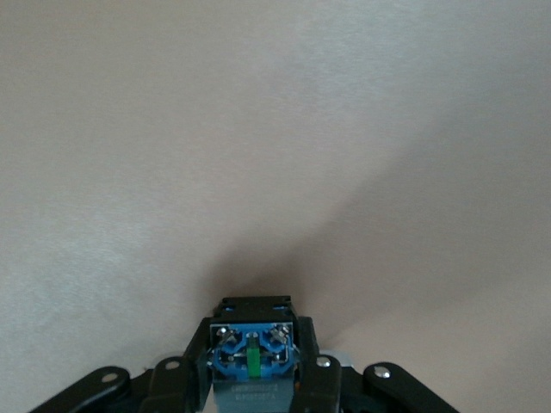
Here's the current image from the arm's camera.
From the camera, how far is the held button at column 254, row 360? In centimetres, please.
12.8 cm
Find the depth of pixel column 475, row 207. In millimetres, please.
158 mm
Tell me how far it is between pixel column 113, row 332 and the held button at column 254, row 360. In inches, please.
3.0 in
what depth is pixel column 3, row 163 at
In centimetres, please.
14.6 cm
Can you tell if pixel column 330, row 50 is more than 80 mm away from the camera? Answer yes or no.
yes
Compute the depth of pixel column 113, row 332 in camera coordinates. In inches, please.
6.2 in
